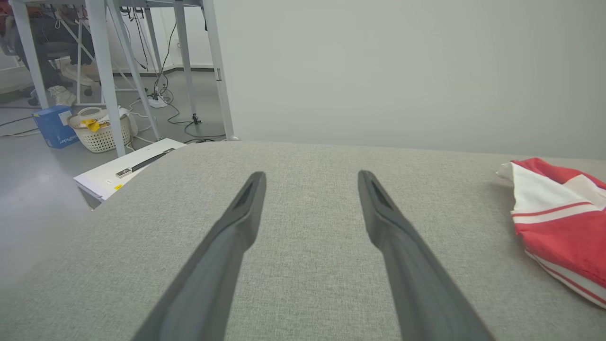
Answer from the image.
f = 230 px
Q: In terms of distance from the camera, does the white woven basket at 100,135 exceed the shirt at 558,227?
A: Yes.
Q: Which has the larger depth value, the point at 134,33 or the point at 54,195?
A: point at 134,33
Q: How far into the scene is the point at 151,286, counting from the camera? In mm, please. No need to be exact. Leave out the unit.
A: 199
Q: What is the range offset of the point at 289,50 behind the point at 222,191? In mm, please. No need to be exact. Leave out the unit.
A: 255
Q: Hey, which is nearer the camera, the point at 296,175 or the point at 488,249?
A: point at 488,249
